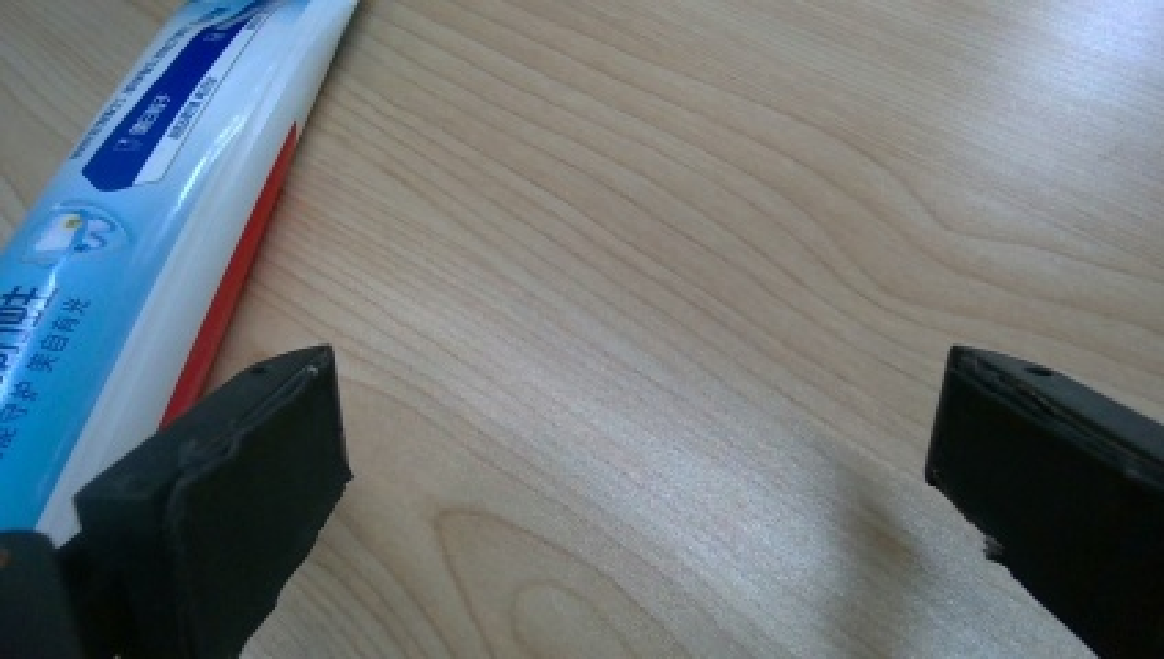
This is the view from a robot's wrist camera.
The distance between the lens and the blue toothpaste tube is 0.11 m.
